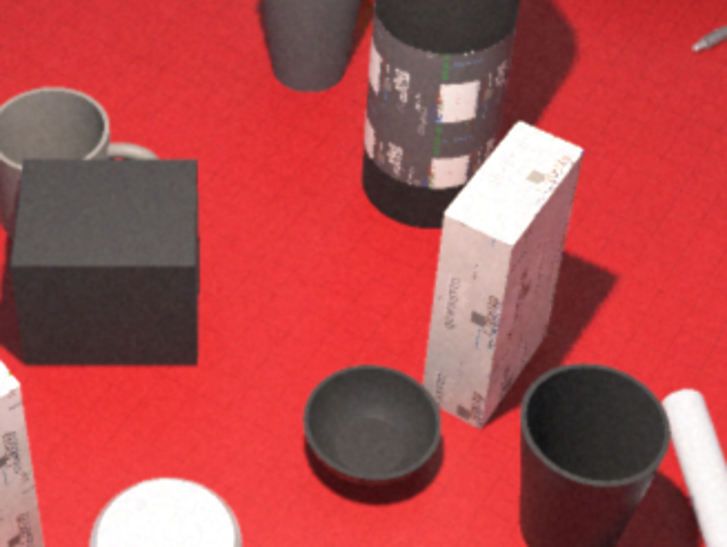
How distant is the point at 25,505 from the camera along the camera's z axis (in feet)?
2.872

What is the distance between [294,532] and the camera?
0.951 m

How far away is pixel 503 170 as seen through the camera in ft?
2.995

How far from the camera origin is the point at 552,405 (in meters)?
0.923

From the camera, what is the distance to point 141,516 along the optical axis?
82.3 centimetres

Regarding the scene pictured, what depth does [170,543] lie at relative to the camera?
814 millimetres

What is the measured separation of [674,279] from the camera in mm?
1090
